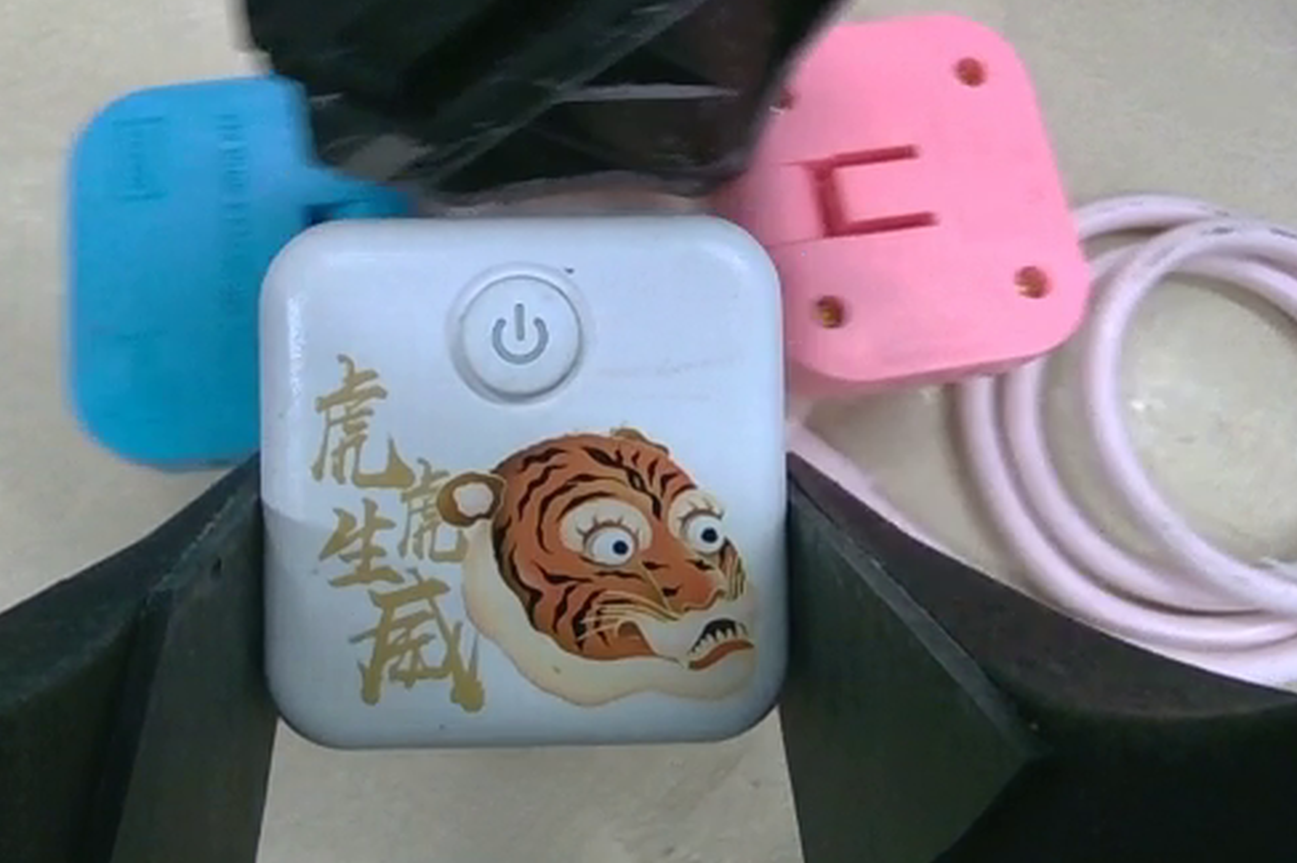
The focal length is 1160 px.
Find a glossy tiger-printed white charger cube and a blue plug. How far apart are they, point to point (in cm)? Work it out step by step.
Glossy tiger-printed white charger cube: pixel (520, 363), depth ≈ 12.2 cm
Blue plug: pixel (198, 177), depth ≈ 18.7 cm
Difference in the image plane ≈ 5.9 cm
Depth difference = 18.7 - 12.2 = 6.5 cm
Total distance = √(difference in the image plane² + depth difference²) = √(5.9² + 6.5²) = 8.8 cm
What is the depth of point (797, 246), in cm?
19.4
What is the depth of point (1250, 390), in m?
0.238
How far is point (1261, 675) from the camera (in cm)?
21.8
